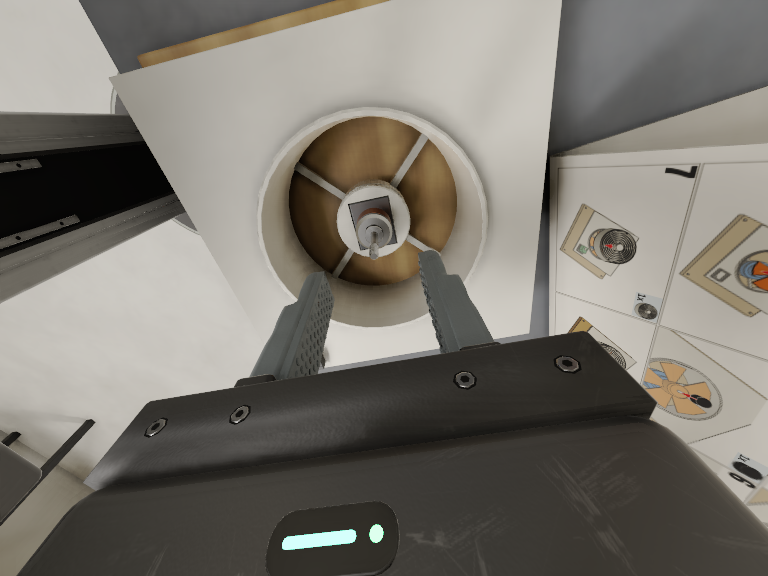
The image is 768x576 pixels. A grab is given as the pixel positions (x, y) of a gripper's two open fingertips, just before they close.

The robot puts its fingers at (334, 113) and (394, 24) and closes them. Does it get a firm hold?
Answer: No

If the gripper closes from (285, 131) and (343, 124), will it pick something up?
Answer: No

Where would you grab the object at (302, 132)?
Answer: [[355, 84], [361, 140]]

